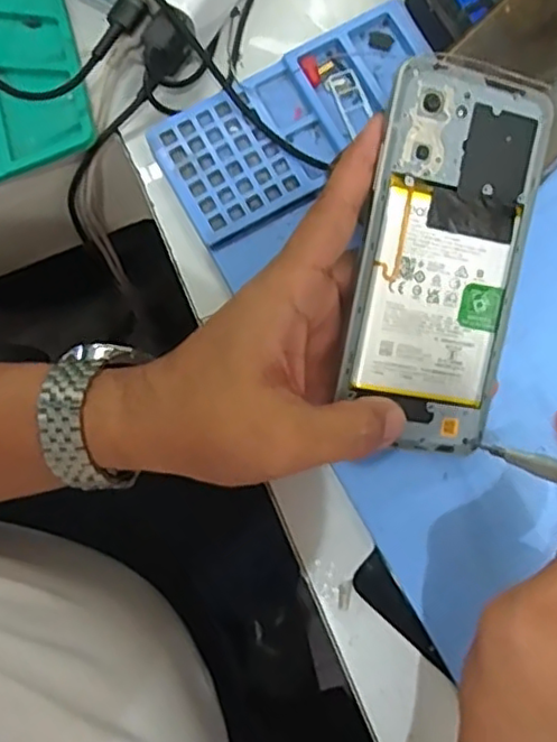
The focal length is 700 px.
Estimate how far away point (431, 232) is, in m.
0.302
